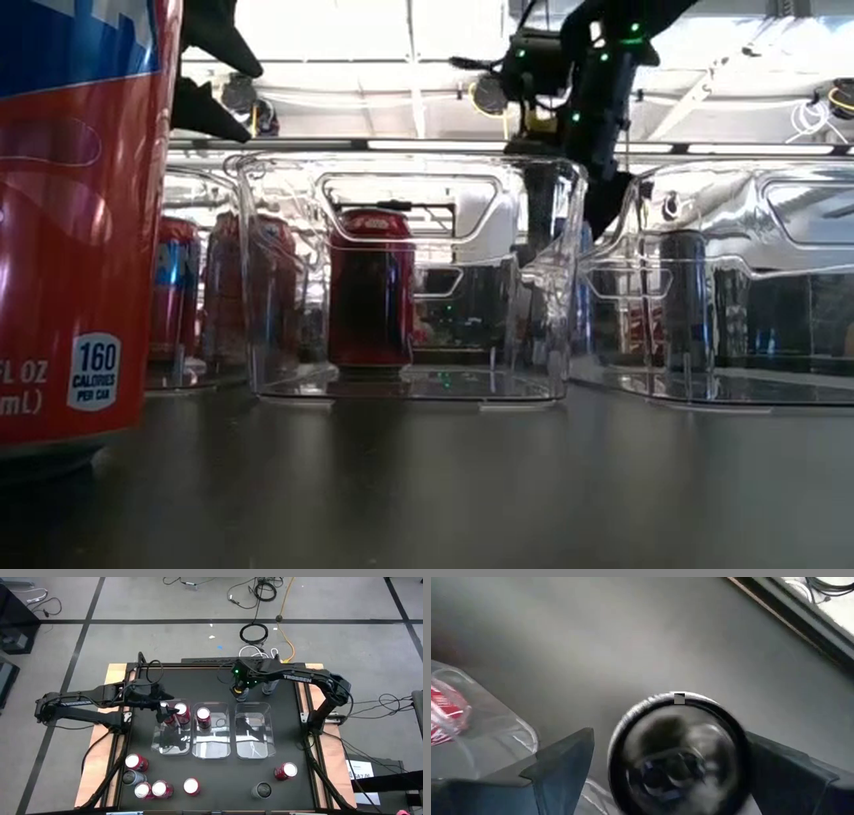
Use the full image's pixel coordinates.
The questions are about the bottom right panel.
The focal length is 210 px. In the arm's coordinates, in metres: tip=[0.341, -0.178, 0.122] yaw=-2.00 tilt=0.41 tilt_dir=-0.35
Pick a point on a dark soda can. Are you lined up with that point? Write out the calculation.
Dark soda can: at (676, 750)
Spot straight below the gripper: (663, 732)
Error right in the picture ≈ 0.003 m
Error up in the picture ≈ -0.002 m
Picture right, in the arm's axes = (cos(yaw), sin(yaw)) = (cos(-2.00), sin(-2.00)) = (-0.416, -0.909)
Picture up, in the arm's axes = (-sin(yaw), cos(yaw)) = (0.909, -0.416)
Move = error right × picture right + error up × picture up = 0.003 × (-0.416, -0.909) + (-0.002) × (0.909, -0.416) = (-0.003, -0.002) m
New position = tip + move = (0.341, -0.178) + (-0.003, -0.002) = (0.338, -0.180) m
Length of the move = √((-0.003)² + (-0.002)²) = 0.004 m
Lined up (within 0.02 m)? 0.004 < 0.02, so yes
